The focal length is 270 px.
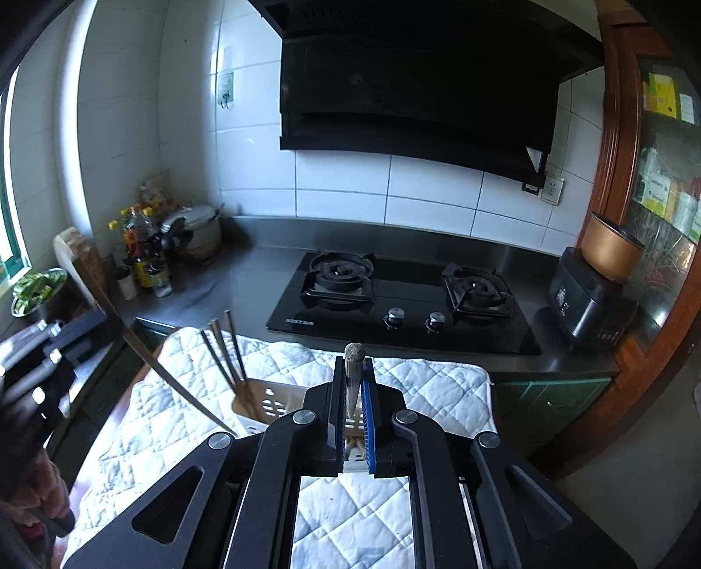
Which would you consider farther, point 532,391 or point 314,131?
point 314,131

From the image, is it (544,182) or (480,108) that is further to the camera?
(544,182)

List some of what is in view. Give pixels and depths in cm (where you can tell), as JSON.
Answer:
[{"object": "white quilted cloth", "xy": [416, 385], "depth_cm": 50.7}, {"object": "pot", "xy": [197, 232], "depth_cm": 83.1}, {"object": "range hood", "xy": [416, 101], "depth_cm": 61.3}, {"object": "holder", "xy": [272, 403], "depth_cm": 35.9}, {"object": "rice cooker", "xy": [592, 298]}, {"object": "long slanting chopstick", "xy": [175, 381]}]

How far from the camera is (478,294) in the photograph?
735 mm

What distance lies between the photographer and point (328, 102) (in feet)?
2.127

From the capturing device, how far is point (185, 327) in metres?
0.600

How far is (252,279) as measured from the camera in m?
0.834

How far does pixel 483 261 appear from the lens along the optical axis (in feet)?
3.102

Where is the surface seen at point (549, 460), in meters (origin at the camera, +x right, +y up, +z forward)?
(0.900, -0.731, 0.791)

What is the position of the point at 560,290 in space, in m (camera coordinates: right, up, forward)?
(0.669, 0.025, 0.662)

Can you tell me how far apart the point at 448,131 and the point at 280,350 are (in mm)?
780

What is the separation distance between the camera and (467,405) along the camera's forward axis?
458 millimetres

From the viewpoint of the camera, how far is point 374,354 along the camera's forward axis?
1.986 feet

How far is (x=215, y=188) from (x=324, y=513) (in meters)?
1.117

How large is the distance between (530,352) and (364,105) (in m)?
0.845

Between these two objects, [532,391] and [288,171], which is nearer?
[532,391]

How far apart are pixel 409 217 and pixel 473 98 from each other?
0.490 metres

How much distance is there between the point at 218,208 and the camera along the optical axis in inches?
36.63
